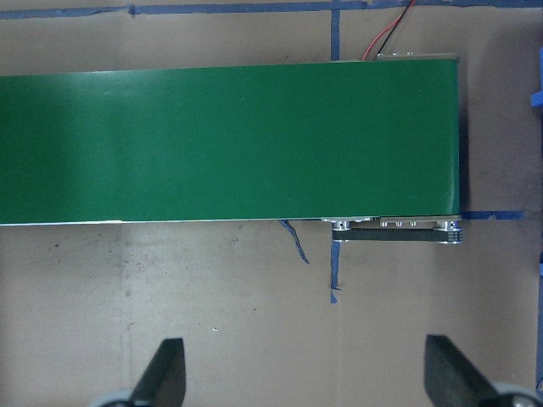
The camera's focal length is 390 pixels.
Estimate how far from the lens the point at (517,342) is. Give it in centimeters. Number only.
45
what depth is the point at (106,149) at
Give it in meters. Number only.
0.39
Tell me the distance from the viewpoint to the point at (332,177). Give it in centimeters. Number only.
39
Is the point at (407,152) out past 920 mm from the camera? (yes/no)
No
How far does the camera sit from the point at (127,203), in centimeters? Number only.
39
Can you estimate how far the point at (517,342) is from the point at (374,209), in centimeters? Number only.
25
